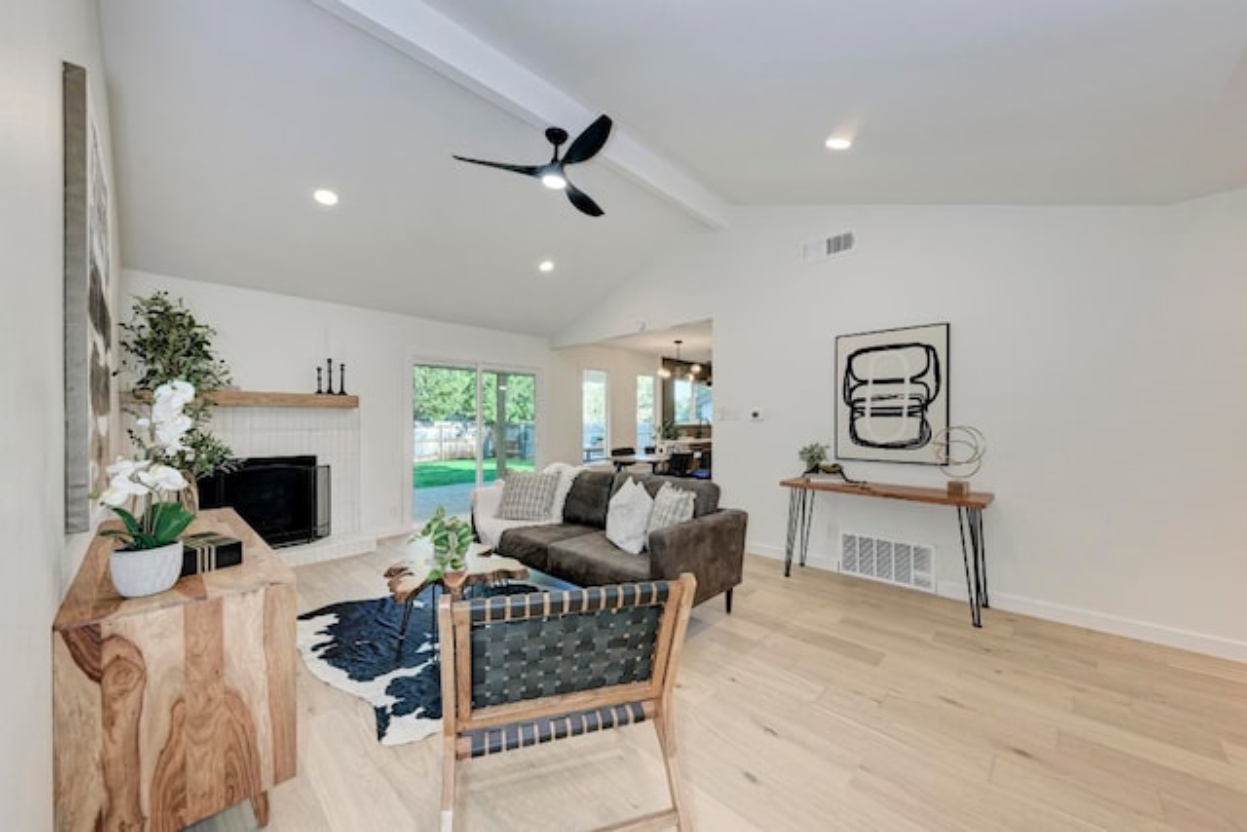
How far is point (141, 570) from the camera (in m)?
1.53
